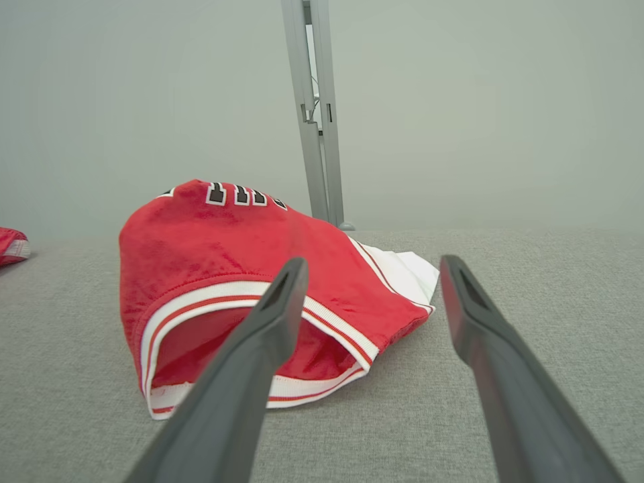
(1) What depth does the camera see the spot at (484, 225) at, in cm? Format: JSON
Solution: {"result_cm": 70.4}
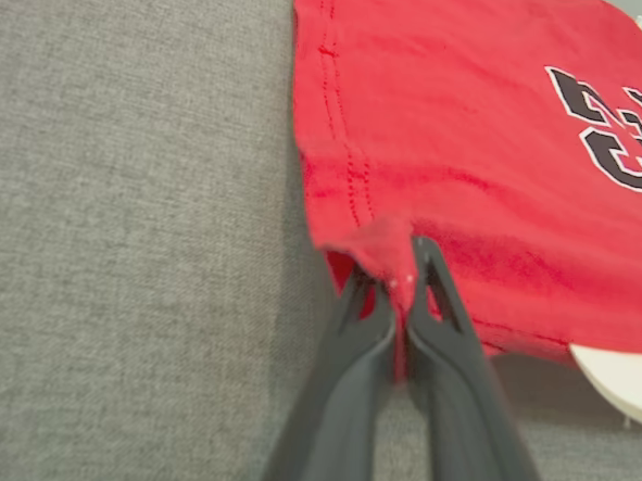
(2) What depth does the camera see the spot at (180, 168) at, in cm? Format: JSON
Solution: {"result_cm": 15.6}
